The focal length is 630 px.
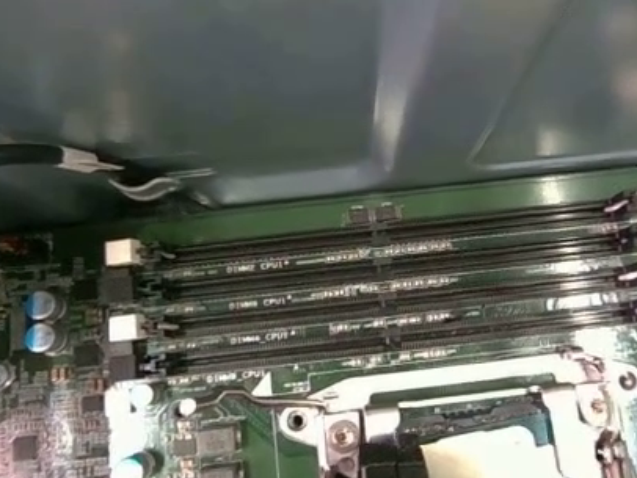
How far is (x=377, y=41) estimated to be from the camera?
10.6 centimetres

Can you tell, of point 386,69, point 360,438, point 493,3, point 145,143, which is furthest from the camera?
point 360,438

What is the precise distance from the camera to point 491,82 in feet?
0.40

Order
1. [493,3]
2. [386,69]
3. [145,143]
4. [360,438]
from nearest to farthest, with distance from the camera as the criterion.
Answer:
[493,3], [386,69], [145,143], [360,438]

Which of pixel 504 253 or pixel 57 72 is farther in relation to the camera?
pixel 504 253

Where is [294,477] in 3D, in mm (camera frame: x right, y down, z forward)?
(-6, 65, 172)

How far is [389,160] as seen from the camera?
0.17m

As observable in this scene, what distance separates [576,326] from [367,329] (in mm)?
60

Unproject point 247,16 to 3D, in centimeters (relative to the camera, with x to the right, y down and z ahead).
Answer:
(-1.1, -3.5, 9.6)

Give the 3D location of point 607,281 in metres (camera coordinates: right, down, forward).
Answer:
(0.084, 0.012, 0.175)

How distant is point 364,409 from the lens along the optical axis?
6.60 inches

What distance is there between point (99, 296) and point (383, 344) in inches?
3.24

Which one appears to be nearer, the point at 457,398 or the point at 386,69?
the point at 386,69

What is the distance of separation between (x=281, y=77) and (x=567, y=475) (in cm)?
12.6

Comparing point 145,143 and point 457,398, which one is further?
point 457,398

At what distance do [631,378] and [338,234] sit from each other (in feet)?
0.31

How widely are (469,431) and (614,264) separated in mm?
64

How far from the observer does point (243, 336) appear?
0.18 metres

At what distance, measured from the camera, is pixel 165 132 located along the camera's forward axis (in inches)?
5.52

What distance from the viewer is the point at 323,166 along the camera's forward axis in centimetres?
17.3

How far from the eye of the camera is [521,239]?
179 mm

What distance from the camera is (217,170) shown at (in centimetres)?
17.0
